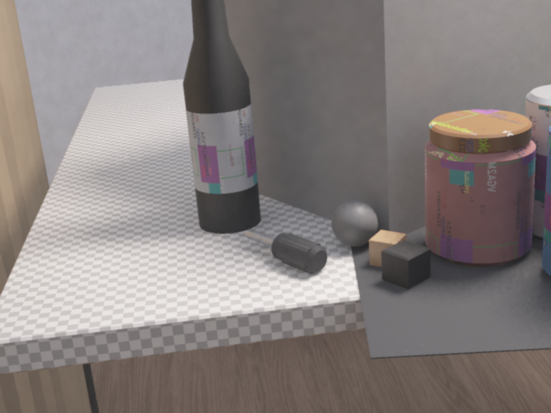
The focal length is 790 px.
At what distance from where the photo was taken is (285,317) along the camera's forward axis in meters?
0.601

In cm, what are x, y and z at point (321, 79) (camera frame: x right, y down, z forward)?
(4.1, -11.3, 70.3)

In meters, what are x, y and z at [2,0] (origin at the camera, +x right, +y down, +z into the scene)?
(-0.439, -0.331, 1.274)

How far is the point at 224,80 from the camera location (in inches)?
27.20

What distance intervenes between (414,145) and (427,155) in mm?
53

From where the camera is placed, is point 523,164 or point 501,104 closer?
point 523,164

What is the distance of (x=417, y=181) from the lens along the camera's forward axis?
2.286 feet

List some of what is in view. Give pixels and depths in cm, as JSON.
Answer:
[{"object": "screwdriver", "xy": [293, 250], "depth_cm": 64.6}, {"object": "jar", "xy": [479, 187], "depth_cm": 60.3}, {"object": "block", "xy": [406, 263], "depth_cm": 59.8}, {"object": "ball", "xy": [354, 223], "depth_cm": 66.4}]

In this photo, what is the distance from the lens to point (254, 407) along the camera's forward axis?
6.107 feet

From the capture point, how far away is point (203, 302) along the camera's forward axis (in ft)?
2.012

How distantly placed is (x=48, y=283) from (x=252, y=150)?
0.707 ft

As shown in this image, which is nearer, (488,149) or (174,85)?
(488,149)

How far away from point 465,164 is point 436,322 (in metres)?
0.125

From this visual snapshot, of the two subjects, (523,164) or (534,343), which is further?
(523,164)

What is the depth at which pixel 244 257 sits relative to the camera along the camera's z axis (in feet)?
2.253

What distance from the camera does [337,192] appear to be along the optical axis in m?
0.730

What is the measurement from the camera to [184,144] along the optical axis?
103.3 cm

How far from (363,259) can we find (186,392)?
1.372 m
